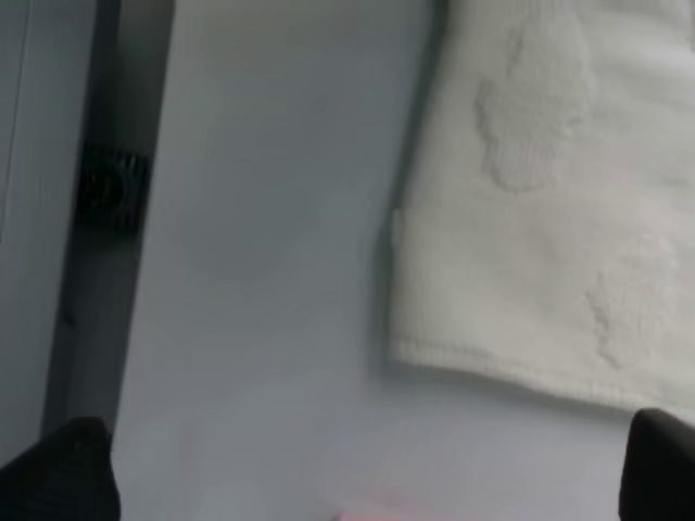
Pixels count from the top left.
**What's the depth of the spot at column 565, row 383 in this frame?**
About 20.3 centimetres.

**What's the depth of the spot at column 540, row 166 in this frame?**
About 19.4 centimetres.

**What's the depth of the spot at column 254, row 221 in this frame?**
About 19.8 centimetres.

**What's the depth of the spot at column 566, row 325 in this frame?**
About 20.0 centimetres.

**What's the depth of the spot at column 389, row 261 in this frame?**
About 19.9 centimetres.

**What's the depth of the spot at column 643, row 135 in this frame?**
About 19.7 centimetres.

